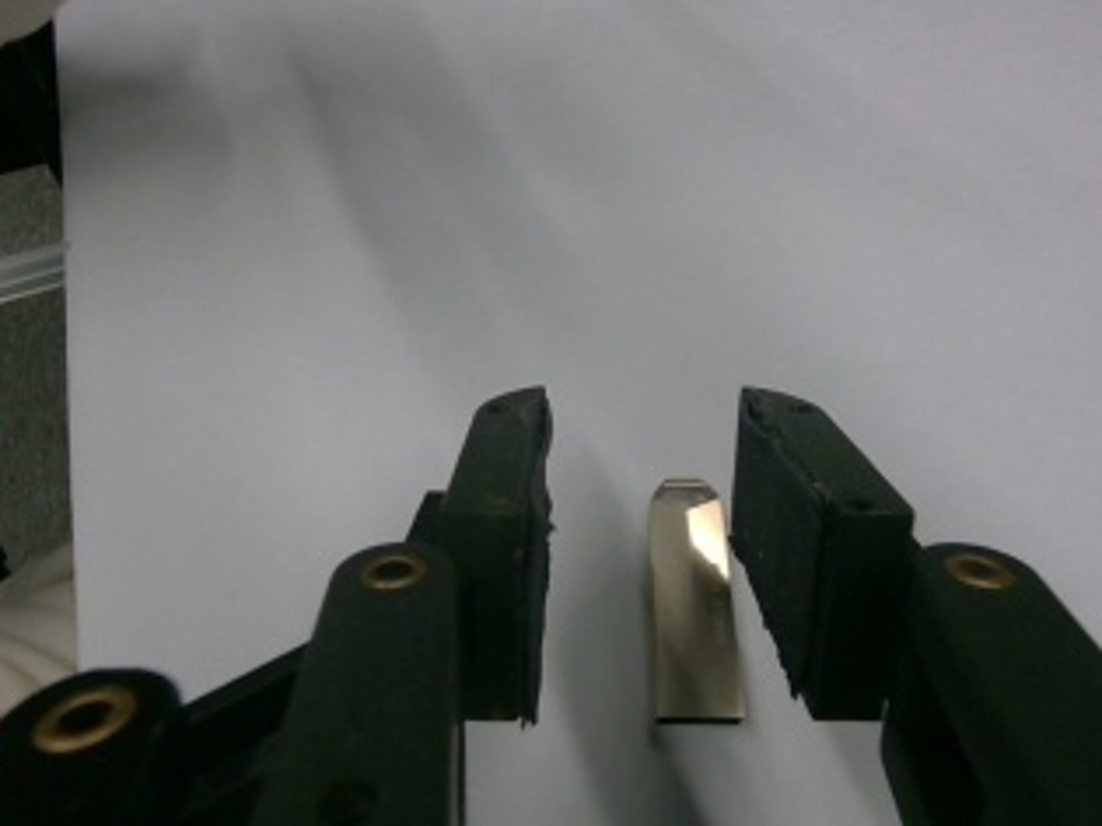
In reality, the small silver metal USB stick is 1.3 cm wide.
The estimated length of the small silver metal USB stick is 3.9 cm.
